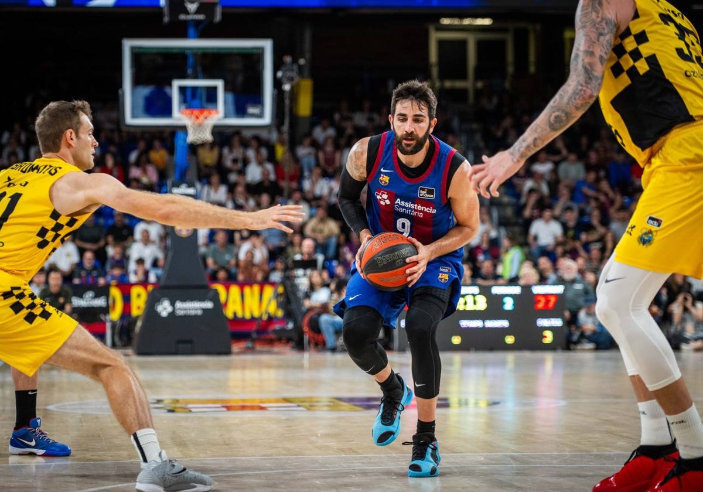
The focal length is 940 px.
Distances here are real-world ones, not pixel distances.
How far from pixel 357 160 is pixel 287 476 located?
2.01m

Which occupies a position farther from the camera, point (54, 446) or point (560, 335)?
point (560, 335)

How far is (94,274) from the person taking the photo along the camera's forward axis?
17.4m

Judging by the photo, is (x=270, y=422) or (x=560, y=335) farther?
(x=560, y=335)

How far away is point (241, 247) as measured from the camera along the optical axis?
59.2 feet

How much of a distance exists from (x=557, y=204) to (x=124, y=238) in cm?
944

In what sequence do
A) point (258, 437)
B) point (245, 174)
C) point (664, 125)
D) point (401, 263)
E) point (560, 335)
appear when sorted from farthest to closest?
1. point (245, 174)
2. point (560, 335)
3. point (258, 437)
4. point (401, 263)
5. point (664, 125)

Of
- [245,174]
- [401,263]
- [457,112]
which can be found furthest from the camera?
[457,112]

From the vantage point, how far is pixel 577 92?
4156 millimetres

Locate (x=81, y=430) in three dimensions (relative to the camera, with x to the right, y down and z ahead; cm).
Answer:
(-194, 132, 671)

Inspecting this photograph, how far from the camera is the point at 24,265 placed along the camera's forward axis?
5004 mm

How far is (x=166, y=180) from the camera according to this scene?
2070cm

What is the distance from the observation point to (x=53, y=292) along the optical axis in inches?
593

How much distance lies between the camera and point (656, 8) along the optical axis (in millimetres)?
4422

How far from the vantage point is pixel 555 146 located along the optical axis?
23.1m

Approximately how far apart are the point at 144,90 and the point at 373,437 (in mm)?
11425

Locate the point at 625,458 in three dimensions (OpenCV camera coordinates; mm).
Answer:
(1606, 1246, 5480)

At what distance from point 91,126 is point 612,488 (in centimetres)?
341

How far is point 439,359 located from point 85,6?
52.2 feet

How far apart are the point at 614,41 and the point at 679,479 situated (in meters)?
2.02

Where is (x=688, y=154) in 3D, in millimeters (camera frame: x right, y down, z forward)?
(1518, -411, 4227)

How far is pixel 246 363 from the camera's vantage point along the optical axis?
13.2m

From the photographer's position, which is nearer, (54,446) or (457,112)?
(54,446)
